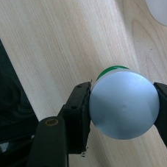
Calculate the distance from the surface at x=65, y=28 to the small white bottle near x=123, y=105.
Approximately 11.6 cm.
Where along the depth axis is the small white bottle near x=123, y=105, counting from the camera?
Looks like 8.1 cm.
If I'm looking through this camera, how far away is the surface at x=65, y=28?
Somewhere near 16.7 cm.
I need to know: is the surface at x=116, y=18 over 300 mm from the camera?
No
